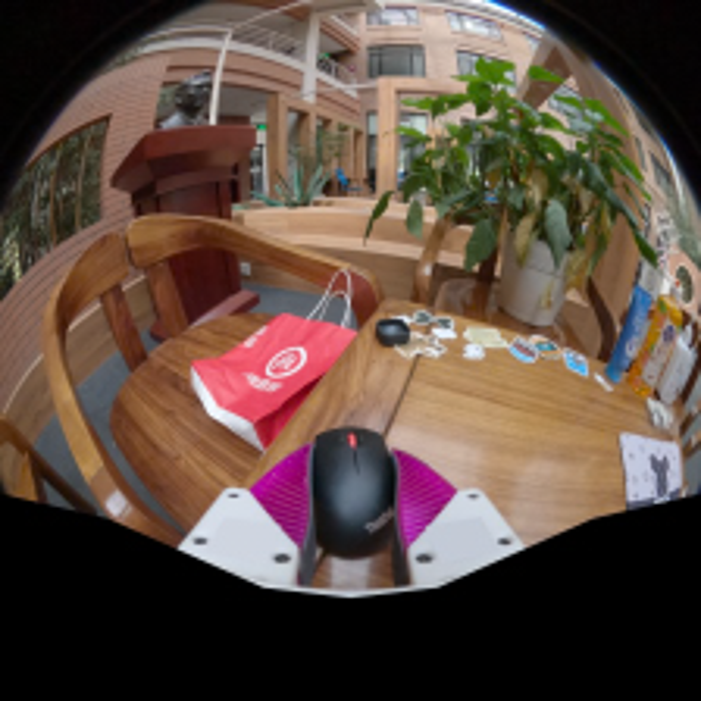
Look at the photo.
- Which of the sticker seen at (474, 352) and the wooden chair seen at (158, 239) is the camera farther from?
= wooden chair
